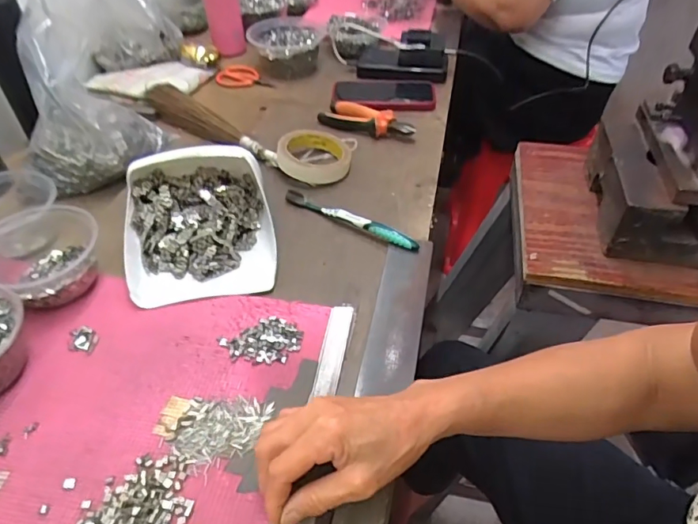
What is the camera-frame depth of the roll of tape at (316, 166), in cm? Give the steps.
Opposite edges: (276, 157), (351, 157)
Physical span across the line of sight ≈ 10.2 cm
Span in the image = 351 - 276 = 75 px
Focal length ≈ 490 px
Depth = focal length × physical span / span in the image = 490 × 10.2 / 75 = 66.6 cm
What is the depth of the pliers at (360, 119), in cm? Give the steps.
Opposite edges: (320, 112), (415, 132)
Physical span across the line of sight ≈ 14.6 cm
Span in the image = √((415 - 320)² + (132 - 112)²) = 97 px
Depth = focal length × physical span / span in the image = 490 × 14.6 / 97 = 73.8 cm
